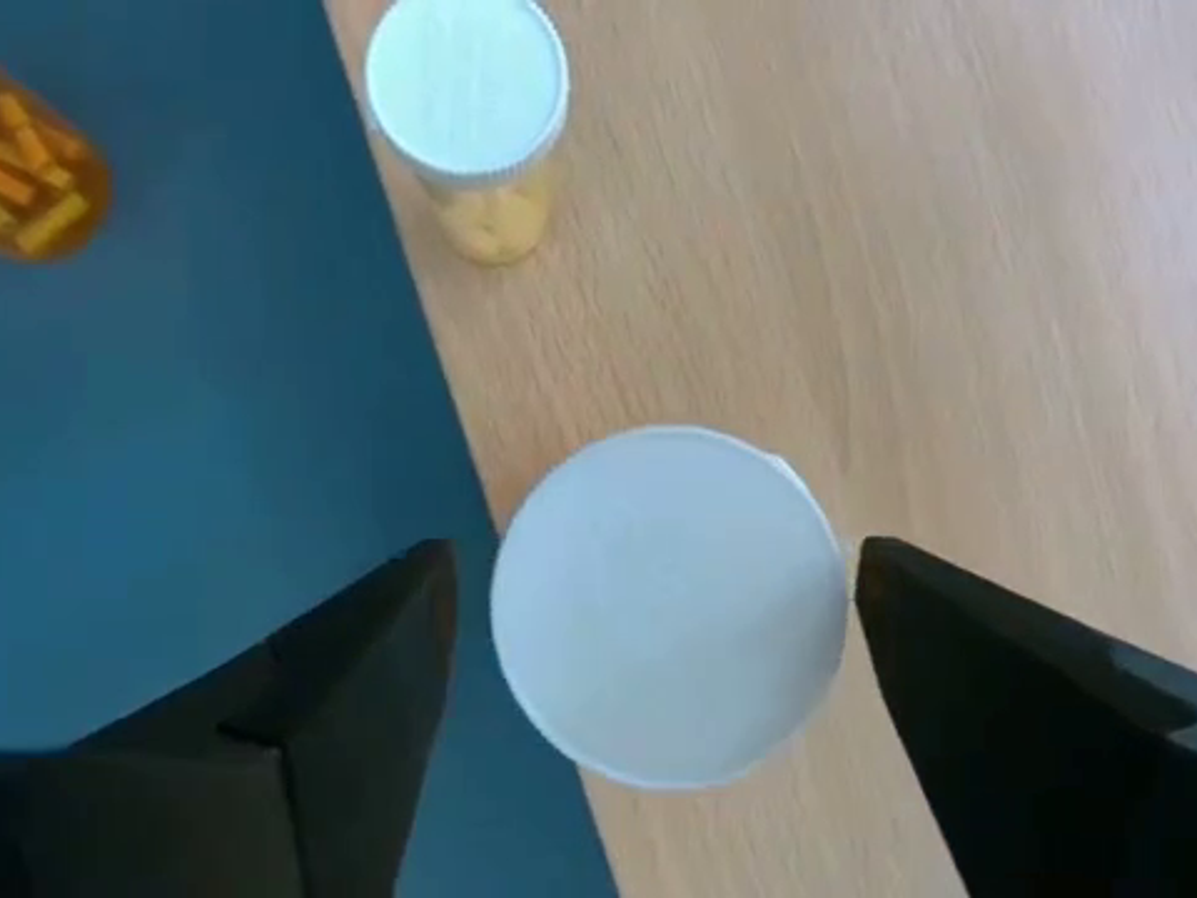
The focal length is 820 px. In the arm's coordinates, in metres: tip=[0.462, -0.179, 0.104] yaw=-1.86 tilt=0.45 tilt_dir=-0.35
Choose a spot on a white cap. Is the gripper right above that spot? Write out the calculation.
White cap: pixel (667, 607)
Going straight down, the gripper lands at: (681, 580)
Offset right in the picture ~ -0.003 m
Offset up in the picture ~ -0.003 m
Picture right, in the arm's axes = (cos(yaw), sin(yaw)) = (cos(-1.86), sin(-1.86)) = (-0.285, -0.958)
Picture up, in the arm's axes = (-sin(yaw), cos(yaw)) = (0.958, -0.285)
Move = offset right * picture right + offset up * picture up = -0.003 * (-0.285, -0.958) + (-0.003) * (0.958, -0.285) = (-0.002, 0.004) m
Target = tip + move = (0.462, -0.179) + (-0.002, 0.004) = (0.460, -0.175) m
Length of the move = sqrt((-0.002)**2 + 0.004**2) = 0.004 m
Lined up (within 0.02 m)? 0.004 < 0.02, so yes
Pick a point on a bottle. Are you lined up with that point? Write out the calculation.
Bottle: pixel (472, 113)
Going straight down, the gripper lands at: (681, 580)
Offset right in the picture ~ -0.028 m
Offset up in the picture ~ 0.063 m
Picture right, in the arm's axes = (cos(yaw), sin(yaw)) = (cos(-1.86), sin(-1.86)) = (-0.285, -0.958)
Picture up, in the arm's axes = (-sin(yaw), cos(yaw)) = (0.958, -0.285)
Move = offset right * picture right + offset up * picture up = -0.028 * (-0.285, -0.958) + 0.063 * (0.958, -0.285) = (0.068, 0.009) m
Target = tip + move = (0.462, -0.179) + (0.068, 0.009) = (0.530, -0.170) m
Length of the move = sqrt(0.068**2 + 0.009**2) = 0.069 m
Lined up (within 0.02 m)? 0.069 >= 0.02, so no
